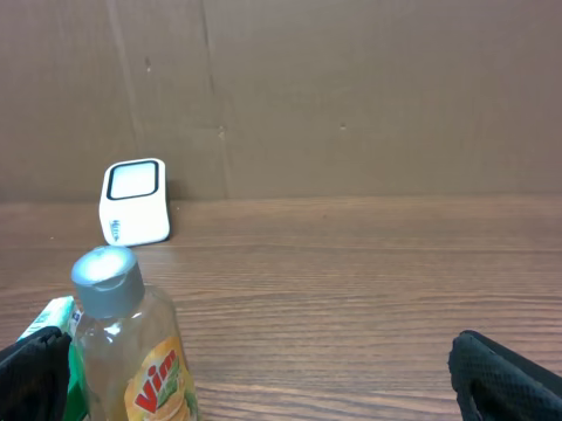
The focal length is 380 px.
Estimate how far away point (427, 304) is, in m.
0.377
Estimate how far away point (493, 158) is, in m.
0.567
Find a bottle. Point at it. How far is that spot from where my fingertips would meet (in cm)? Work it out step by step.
Where the fingertips would meet: at (268, 348), depth ≈ 9.5 cm
Bottle: at (128, 340), depth ≈ 18.8 cm
Forward = object depth - fingertip depth = 18.8 - 9.5 = 9.3 cm
Right of the fingertips ≈ -7.0 cm
Down from the fingertips ≈ 3.1 cm
Distance = √(forward² + right² + down²) = √(9.3² + (-7.0)² + 3.1²) = 12.0 cm
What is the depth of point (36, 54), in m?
0.604
